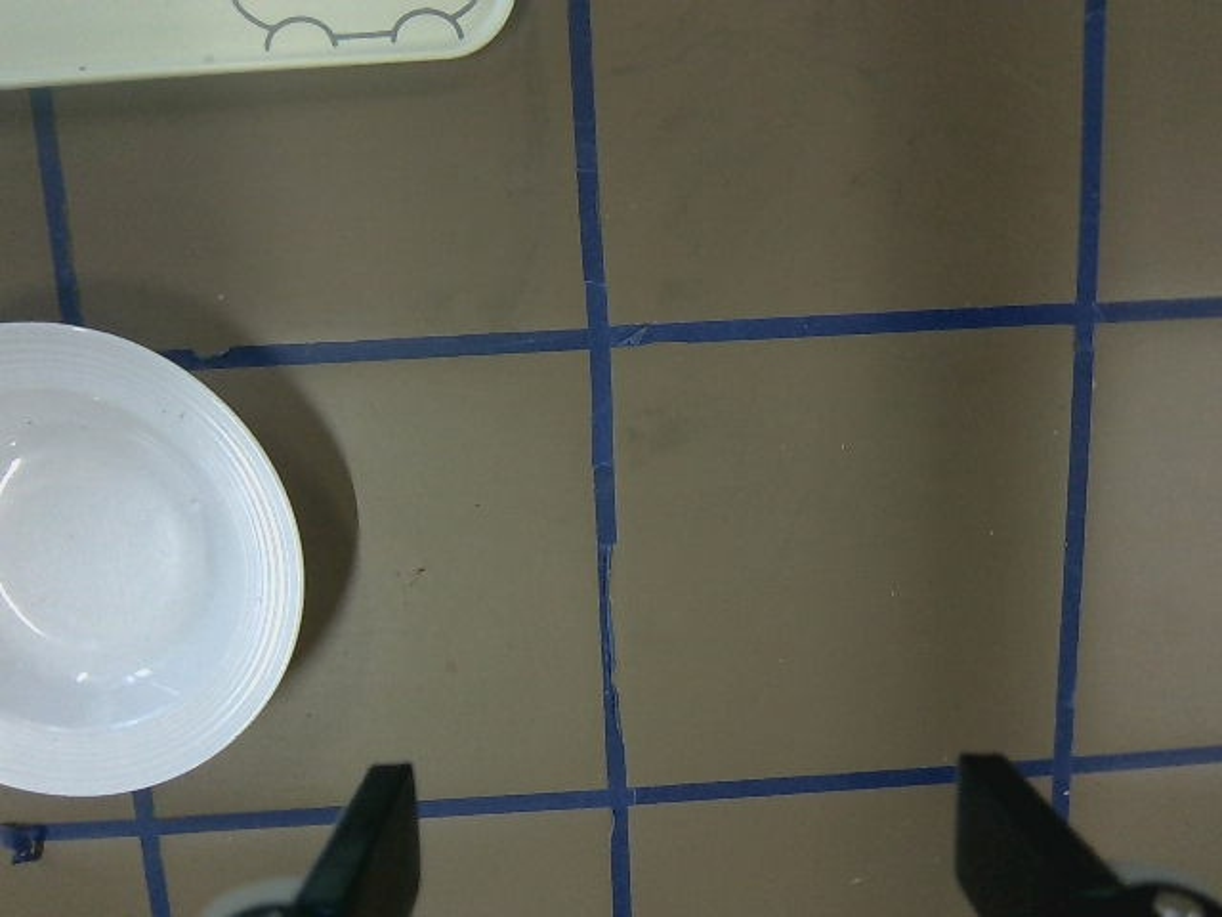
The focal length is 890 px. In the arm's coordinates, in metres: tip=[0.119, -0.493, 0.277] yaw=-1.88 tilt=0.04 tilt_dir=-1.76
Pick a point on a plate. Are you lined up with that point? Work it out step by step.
Plate: at (155, 577)
Going straight down, the gripper lands at: (620, 515)
Error right in the image ≈ -0.226 m
Error up in the image ≈ -0.022 m
Image right, in the arm's axes = (cos(yaw), sin(yaw)) = (cos(-1.88), sin(-1.88)) = (-0.304, -0.953)
Image up, in the arm's axes = (-sin(yaw), cos(yaw)) = (0.953, -0.304)
Move = error right × image right + error up × image up = -0.226 × (-0.304, -0.953) + (-0.022) × (0.953, -0.304) = (0.048, 0.222) m
New position = tip + move = (0.119, -0.493) + (0.048, 0.222) = (0.167, -0.271) m
Length of the move = √(0.048² + 0.222²) = 0.227 m
Lined up (within 0.02 m)? 0.227 ≥ 0.02, so no
